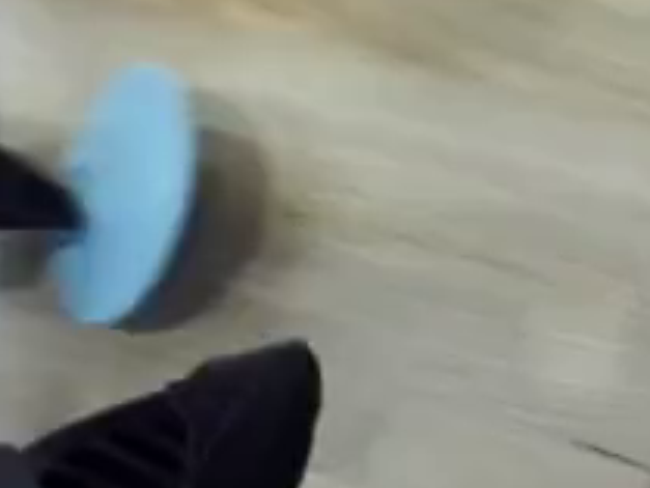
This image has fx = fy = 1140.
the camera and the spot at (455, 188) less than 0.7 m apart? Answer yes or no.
Yes
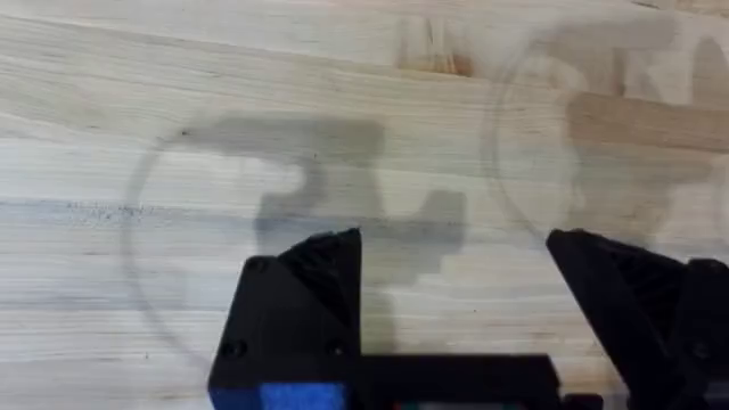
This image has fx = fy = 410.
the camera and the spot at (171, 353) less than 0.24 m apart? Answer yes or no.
No
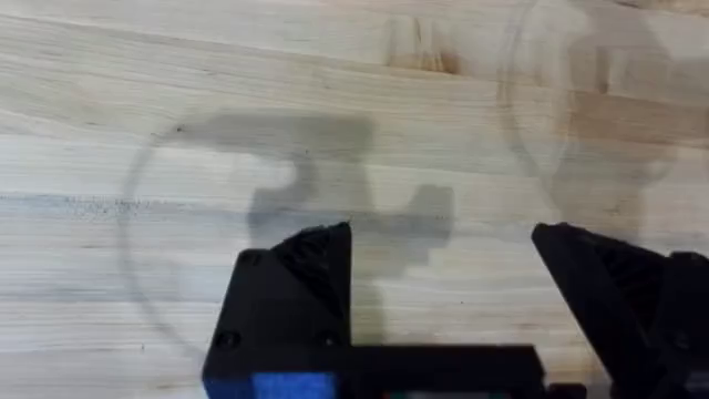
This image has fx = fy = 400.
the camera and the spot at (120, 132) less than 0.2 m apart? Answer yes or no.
No
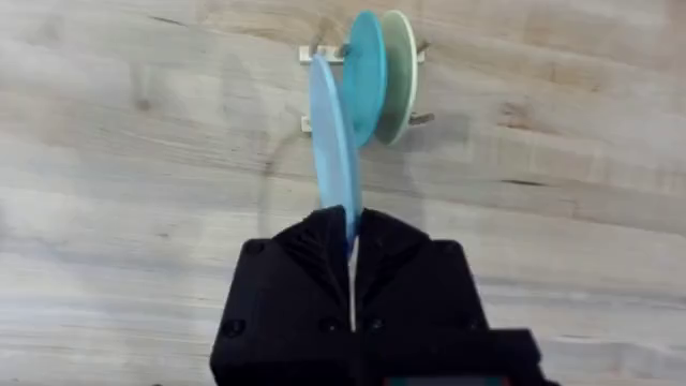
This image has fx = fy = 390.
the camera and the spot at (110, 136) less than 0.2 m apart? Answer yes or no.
No
